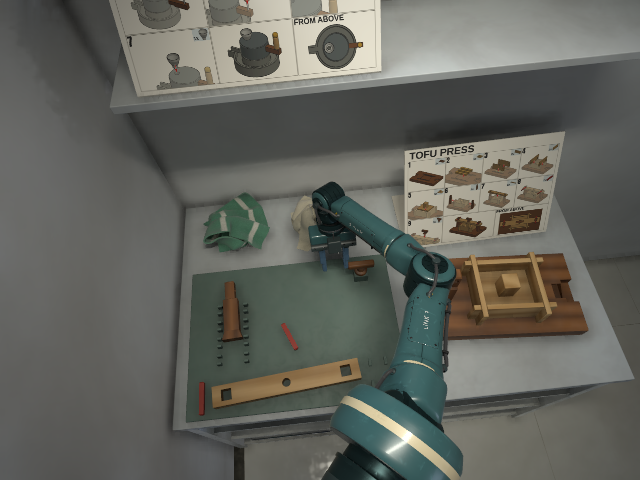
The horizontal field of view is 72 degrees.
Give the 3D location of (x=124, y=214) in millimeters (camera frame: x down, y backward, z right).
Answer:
(-56, -960, -429)

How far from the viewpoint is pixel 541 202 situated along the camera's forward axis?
48.56 inches

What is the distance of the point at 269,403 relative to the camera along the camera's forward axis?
1085 mm

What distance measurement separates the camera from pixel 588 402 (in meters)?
1.80

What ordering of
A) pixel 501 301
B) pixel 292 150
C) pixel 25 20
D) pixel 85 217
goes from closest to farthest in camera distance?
pixel 25 20 < pixel 85 217 < pixel 501 301 < pixel 292 150

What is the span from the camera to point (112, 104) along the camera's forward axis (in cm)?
75.0

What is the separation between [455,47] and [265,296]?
0.78m

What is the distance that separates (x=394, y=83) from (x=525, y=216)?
2.302 feet

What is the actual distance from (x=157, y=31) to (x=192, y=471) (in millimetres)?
1112

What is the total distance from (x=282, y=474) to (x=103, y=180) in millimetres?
1373

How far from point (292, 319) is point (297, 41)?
71.7 cm

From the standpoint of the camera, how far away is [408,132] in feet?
3.91

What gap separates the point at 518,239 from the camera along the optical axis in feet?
4.21

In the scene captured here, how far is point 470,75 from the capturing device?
2.506ft

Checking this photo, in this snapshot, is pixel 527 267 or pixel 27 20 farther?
pixel 527 267

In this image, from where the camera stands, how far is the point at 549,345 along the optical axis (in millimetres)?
1131

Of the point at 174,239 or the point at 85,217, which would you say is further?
the point at 174,239

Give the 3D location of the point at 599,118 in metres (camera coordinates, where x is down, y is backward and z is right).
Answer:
(-0.338, -1.219, 0.778)

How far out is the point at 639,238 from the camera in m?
1.94

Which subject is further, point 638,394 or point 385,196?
point 638,394

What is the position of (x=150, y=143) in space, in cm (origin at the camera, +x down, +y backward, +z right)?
(-25.0, -113.2, -43.9)

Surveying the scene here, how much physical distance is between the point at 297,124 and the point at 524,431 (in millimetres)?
1521

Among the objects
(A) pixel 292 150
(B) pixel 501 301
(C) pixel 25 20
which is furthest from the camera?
(A) pixel 292 150
